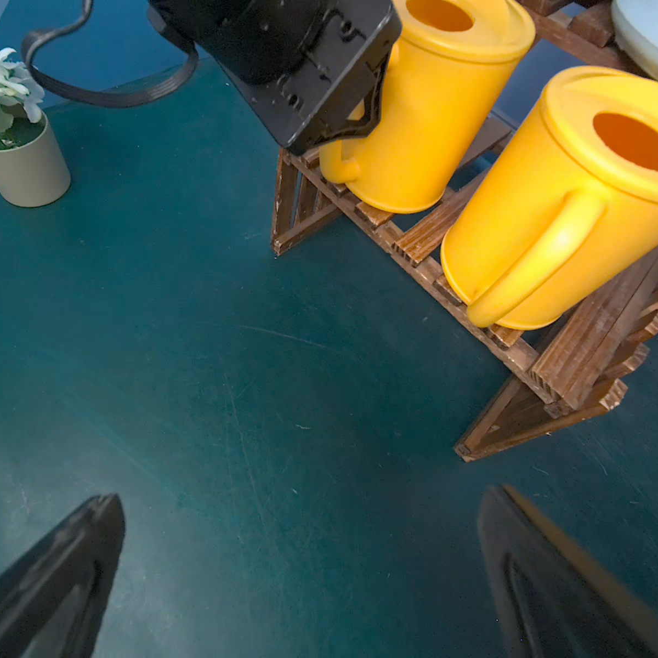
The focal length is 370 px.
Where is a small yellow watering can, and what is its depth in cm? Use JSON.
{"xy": [618, 160], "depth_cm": 16.6}
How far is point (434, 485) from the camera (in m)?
0.351
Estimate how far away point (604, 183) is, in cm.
16.9
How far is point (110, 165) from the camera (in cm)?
49.8
